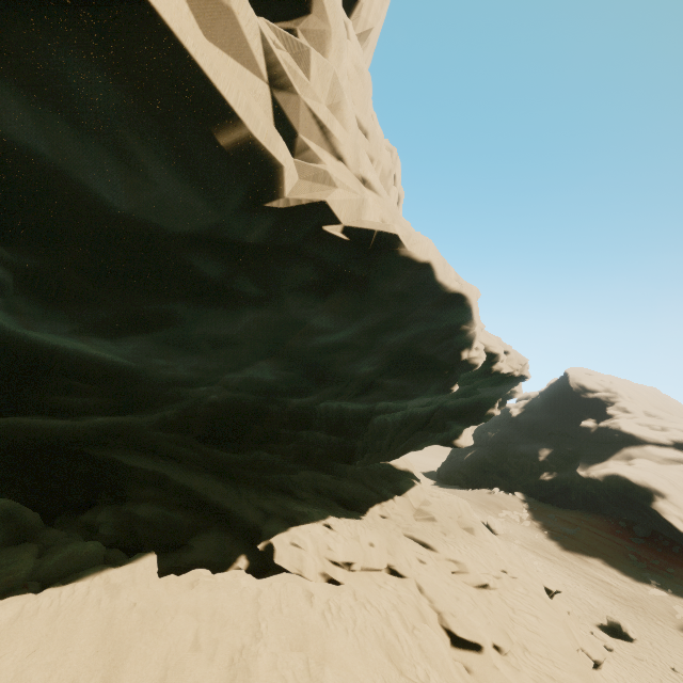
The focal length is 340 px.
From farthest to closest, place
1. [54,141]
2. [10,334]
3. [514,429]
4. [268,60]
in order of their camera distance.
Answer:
[514,429] > [10,334] > [268,60] > [54,141]

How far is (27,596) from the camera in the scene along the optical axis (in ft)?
16.9

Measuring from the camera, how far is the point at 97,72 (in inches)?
113

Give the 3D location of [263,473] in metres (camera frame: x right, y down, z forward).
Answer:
(-3.54, 5.95, 15.41)

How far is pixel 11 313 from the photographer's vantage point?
514 cm

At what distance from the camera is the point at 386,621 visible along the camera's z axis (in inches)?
236

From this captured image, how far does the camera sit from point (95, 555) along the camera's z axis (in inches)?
251

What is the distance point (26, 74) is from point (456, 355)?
960 centimetres

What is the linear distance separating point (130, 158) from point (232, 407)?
345 inches

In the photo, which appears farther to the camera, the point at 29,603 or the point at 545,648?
the point at 545,648

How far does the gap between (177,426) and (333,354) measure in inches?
253

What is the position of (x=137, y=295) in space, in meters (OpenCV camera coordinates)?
(-2.92, -0.66, 4.89)

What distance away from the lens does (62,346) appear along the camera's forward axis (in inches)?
279

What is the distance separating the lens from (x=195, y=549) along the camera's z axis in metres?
10.1

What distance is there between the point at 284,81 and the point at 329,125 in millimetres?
992

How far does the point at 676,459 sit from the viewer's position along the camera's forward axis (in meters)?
35.5

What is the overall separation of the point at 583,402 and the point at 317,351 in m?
56.0

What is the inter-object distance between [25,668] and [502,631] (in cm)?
1028

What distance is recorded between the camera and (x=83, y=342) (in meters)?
6.06

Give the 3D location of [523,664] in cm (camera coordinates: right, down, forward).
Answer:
(448, 795, 841)

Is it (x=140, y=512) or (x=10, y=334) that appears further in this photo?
(x=140, y=512)

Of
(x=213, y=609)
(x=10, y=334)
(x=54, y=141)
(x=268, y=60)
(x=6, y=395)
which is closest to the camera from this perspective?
(x=54, y=141)
